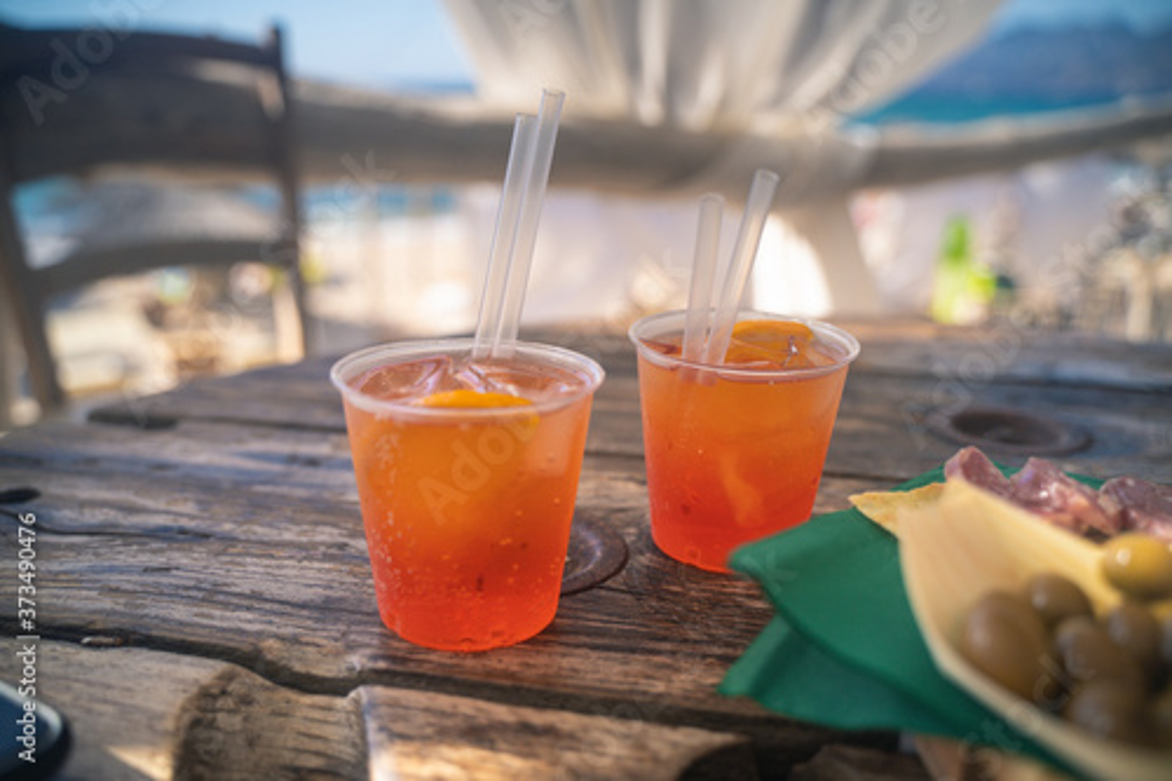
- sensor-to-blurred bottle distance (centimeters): 174.4
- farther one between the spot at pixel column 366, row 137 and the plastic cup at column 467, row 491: spot at pixel column 366, row 137
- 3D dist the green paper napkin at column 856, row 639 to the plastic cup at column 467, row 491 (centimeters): 11.6
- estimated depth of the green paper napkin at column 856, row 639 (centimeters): 28.1
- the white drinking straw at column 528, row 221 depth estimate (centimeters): 35.1
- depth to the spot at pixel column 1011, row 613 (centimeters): 25.3
